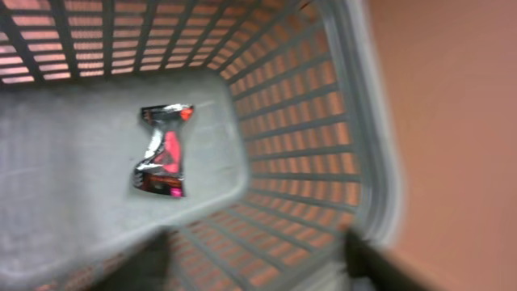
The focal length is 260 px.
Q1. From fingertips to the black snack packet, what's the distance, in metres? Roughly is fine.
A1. ~0.32 metres

